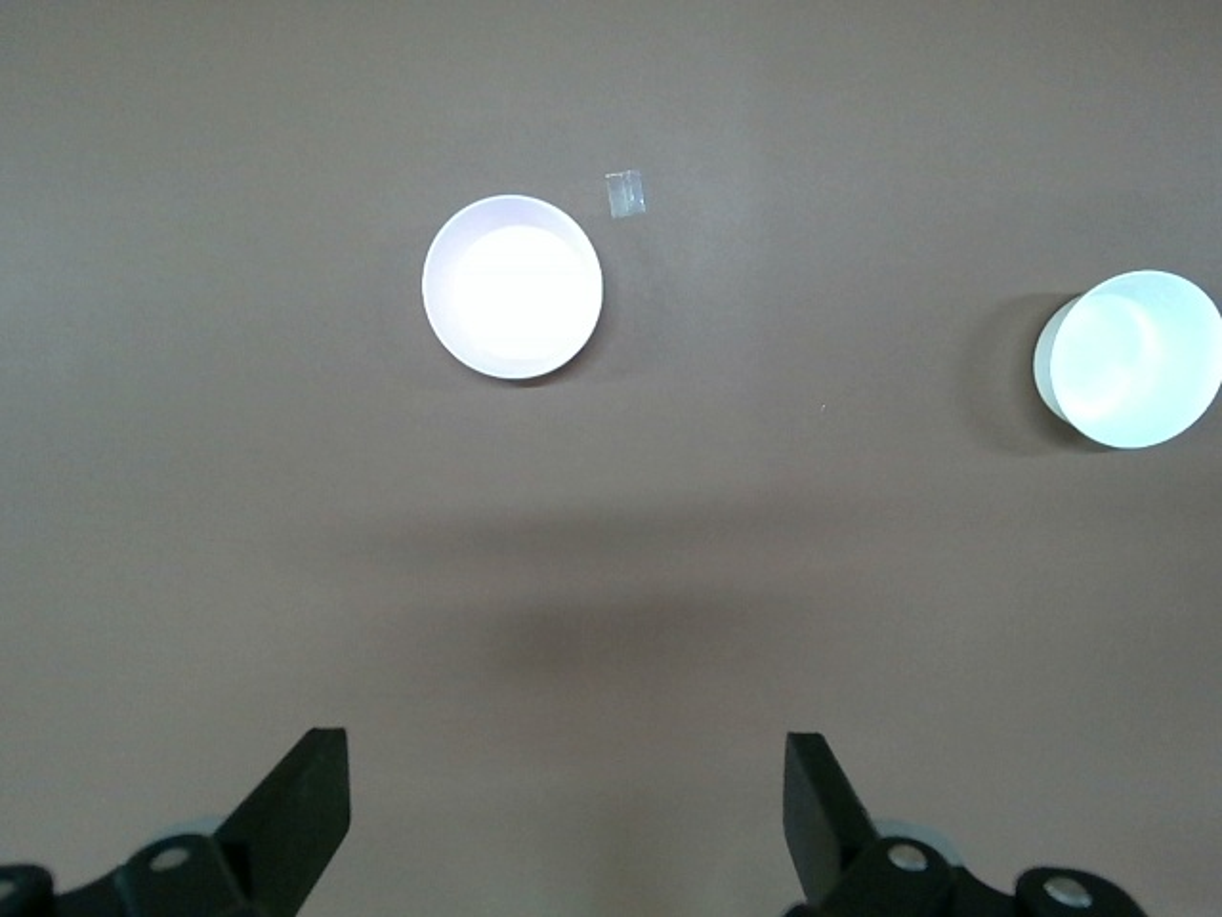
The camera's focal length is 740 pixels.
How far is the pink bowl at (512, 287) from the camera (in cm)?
50.7
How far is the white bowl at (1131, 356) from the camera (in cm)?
52.7
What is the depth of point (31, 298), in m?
0.526
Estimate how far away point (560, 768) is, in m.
0.593
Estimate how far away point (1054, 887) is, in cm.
9.6
